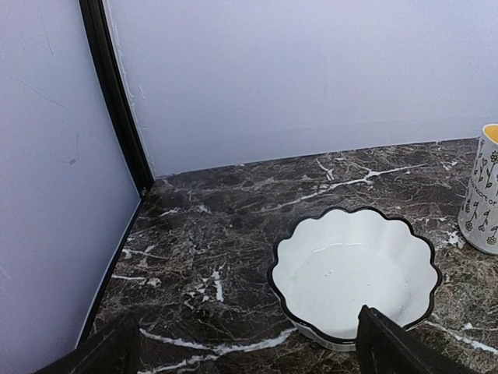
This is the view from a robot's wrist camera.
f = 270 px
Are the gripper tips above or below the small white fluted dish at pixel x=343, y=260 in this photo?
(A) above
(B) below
B
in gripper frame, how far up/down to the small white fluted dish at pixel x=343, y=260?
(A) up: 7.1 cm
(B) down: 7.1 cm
B
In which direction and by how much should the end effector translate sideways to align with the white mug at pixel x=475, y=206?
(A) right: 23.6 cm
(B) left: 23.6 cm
A
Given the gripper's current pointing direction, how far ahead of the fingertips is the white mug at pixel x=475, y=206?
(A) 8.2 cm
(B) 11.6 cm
B
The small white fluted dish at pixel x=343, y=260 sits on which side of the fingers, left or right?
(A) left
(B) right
B
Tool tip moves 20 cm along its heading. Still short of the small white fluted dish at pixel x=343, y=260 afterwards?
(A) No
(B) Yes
A
